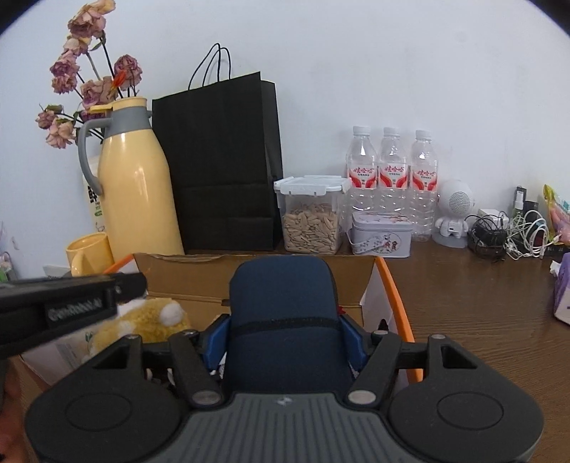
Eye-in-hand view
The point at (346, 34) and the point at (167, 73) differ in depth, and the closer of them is the point at (346, 34).
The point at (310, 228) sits 448 millimeters from the camera.
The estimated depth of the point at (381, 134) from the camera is 473 millimeters.
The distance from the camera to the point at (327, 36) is 404 millimeters.
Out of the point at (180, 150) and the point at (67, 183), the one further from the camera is the point at (67, 183).
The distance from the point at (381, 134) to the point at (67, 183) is 994 millimeters.
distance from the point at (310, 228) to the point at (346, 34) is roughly 427 millimeters
